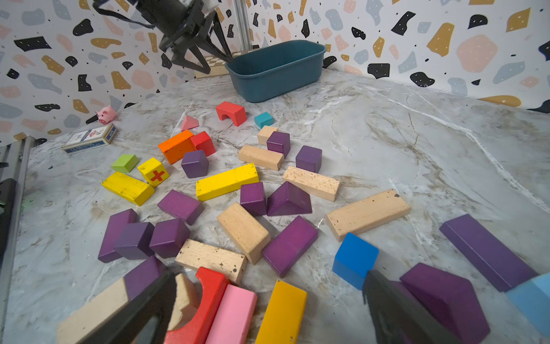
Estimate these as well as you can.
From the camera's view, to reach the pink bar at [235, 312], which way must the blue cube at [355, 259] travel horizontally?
Left

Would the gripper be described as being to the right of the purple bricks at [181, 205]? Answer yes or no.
Yes

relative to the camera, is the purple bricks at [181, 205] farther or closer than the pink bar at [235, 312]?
Farther

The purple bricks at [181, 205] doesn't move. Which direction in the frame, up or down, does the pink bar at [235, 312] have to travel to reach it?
Up

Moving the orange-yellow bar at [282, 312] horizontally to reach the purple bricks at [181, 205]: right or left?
Left

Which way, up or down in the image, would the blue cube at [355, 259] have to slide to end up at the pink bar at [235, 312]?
Down

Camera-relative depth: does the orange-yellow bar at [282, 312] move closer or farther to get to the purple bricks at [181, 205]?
Farther

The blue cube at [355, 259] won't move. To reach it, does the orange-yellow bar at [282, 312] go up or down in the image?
Up

